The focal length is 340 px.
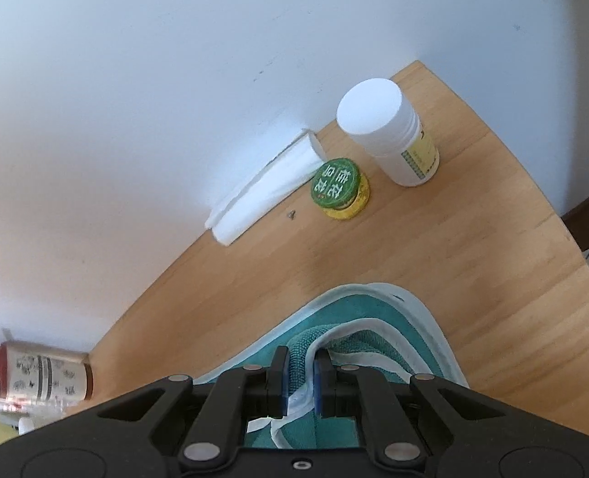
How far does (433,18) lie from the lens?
20.9cm

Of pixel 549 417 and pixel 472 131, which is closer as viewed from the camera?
pixel 549 417

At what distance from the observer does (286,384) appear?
99mm

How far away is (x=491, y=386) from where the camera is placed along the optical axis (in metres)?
0.149

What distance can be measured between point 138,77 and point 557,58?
38.4cm

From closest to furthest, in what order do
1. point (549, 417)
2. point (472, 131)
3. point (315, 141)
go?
point (549, 417)
point (472, 131)
point (315, 141)

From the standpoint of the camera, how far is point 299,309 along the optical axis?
245 millimetres

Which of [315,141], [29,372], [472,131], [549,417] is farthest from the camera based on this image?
[29,372]

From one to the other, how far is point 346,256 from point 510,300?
0.114 m

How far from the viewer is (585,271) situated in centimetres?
13.3

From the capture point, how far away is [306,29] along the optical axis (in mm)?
208

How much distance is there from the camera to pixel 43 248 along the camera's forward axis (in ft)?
0.954

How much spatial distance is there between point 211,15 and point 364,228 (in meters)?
0.180

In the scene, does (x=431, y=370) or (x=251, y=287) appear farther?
(x=251, y=287)

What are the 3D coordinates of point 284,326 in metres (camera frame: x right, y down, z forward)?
(-0.008, 0.064, 0.245)

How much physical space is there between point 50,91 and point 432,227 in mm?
278

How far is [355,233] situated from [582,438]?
198 millimetres

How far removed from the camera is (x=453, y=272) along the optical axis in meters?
0.183

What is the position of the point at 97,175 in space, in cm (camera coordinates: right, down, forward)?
(-16.9, -5.9, 25.5)

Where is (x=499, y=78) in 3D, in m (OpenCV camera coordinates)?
(0.192, -0.162, 0.259)

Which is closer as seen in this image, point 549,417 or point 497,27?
point 549,417

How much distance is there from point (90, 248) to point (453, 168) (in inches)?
13.56

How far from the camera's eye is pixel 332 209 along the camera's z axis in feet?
0.795
